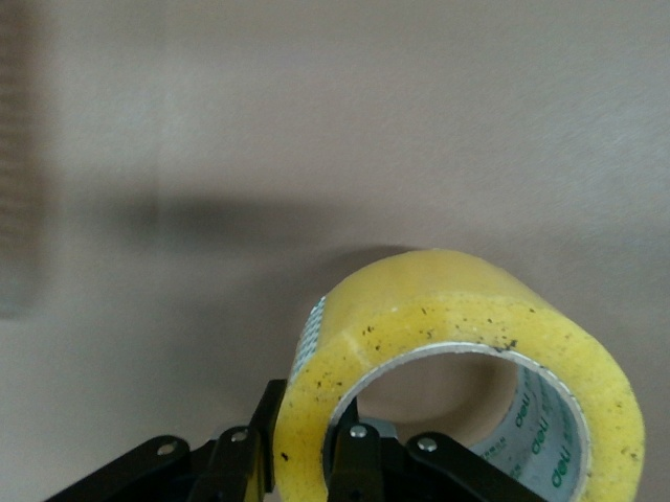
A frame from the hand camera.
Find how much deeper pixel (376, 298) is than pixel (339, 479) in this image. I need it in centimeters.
3.0 centimetres
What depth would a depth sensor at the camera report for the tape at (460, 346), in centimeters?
10.9 centimetres
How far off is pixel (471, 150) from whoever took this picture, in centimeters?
16.9 centimetres
